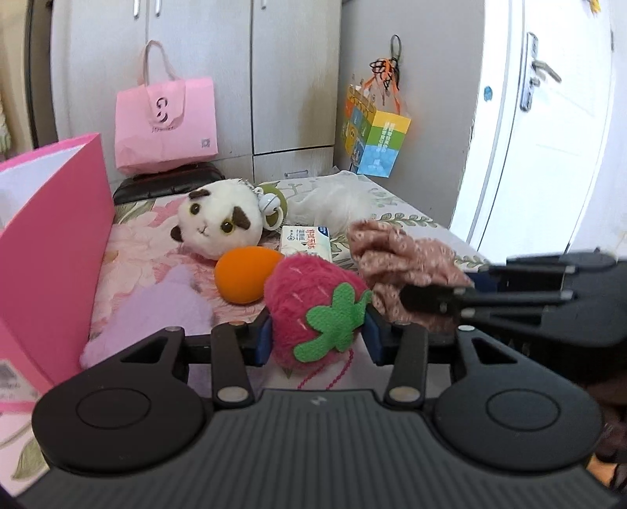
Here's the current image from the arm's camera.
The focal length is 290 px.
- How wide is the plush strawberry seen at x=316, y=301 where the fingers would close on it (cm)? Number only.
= 5
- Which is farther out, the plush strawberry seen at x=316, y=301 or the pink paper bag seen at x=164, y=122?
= pink paper bag
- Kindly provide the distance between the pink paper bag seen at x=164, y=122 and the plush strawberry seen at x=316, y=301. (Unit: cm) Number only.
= 82
